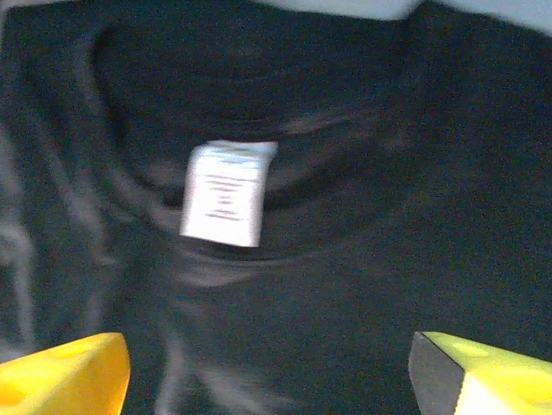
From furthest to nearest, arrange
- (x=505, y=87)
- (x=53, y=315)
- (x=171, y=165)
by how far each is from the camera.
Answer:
(x=53, y=315)
(x=171, y=165)
(x=505, y=87)

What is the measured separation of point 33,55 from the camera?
0.203 m

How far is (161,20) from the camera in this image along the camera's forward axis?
179mm

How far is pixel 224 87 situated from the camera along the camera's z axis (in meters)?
0.161

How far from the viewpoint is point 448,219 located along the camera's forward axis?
14.0cm

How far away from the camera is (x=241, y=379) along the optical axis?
0.556 feet

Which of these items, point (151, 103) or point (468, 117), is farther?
point (151, 103)

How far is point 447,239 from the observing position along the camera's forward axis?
5.52 inches

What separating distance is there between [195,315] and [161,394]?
5.0cm

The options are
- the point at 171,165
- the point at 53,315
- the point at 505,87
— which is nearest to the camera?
the point at 505,87

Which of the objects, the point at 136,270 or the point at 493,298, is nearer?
the point at 493,298

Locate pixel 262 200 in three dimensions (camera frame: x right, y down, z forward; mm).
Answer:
(-6, -3, 155)

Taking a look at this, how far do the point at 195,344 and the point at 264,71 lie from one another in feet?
0.436

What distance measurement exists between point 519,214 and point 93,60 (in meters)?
0.206

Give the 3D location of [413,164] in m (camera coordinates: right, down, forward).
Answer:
(0.052, -0.016, 0.140)

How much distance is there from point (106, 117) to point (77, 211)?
5.4cm

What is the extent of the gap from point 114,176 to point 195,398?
0.120 meters

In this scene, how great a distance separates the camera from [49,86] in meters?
0.195

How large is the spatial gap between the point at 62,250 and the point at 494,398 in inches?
8.32

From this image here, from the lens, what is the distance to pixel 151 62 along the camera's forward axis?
176 millimetres

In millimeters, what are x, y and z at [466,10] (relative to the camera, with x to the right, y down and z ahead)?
(71, -73, 139)

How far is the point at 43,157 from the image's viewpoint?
0.197 m

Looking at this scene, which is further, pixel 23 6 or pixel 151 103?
pixel 23 6
